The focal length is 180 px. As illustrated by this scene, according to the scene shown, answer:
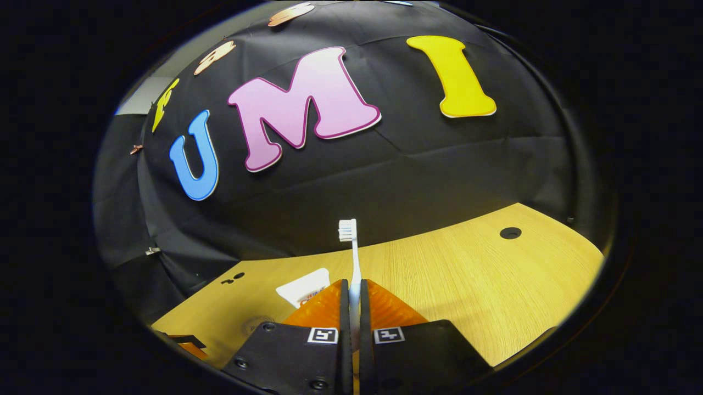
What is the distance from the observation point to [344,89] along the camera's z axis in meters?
0.311

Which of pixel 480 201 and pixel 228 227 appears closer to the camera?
pixel 480 201

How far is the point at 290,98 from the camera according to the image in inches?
12.92

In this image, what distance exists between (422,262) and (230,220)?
590 millimetres

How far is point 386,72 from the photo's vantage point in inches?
11.10

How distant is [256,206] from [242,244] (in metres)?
0.245

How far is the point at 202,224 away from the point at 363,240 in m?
0.636

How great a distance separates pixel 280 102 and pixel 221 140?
221 mm

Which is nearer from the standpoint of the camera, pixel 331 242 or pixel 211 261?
pixel 331 242

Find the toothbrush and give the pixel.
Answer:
[356, 274]

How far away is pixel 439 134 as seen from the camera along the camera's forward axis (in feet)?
1.045

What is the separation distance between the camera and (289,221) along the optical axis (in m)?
0.470

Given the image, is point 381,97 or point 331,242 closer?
point 381,97

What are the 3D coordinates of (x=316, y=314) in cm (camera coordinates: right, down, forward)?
(-2.0, 7.3, 8.1)

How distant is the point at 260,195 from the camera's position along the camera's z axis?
1.444 feet

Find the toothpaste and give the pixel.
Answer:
[305, 288]

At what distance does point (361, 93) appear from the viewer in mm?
311

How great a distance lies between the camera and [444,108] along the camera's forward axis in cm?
29.4

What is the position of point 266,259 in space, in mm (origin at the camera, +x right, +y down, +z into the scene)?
(-334, 254, 602)
